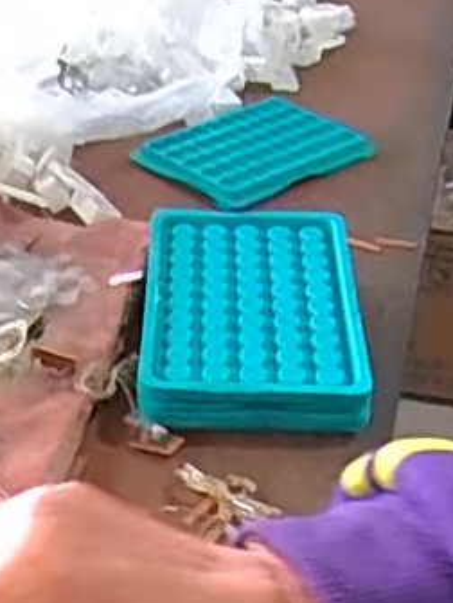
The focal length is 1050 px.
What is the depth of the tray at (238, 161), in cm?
65.1
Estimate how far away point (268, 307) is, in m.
0.465
